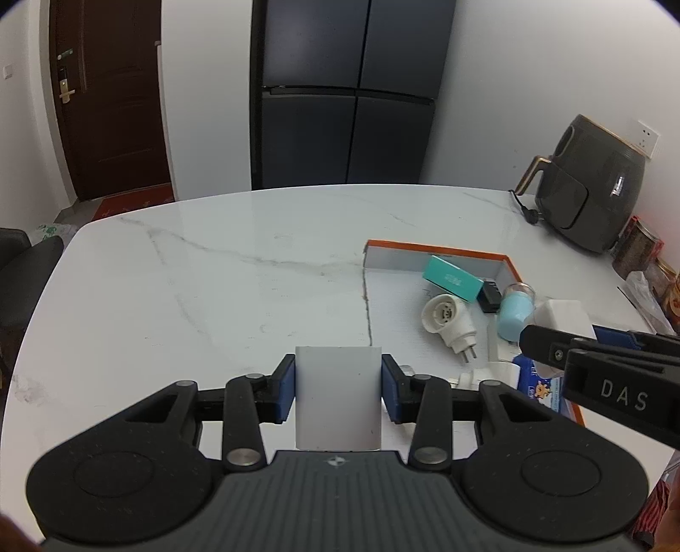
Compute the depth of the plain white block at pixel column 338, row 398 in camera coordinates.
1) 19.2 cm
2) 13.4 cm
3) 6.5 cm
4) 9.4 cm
2) 13.4 cm
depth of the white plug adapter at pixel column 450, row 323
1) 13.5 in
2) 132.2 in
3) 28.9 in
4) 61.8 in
1) 13.5 in
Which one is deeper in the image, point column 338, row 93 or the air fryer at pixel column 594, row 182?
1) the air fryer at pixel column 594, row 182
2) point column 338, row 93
2) point column 338, row 93
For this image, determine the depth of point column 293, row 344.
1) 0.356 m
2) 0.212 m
1) 0.356 m
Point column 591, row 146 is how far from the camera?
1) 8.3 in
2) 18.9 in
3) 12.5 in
2) 18.9 in
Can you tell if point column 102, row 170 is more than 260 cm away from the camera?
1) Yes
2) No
2) No
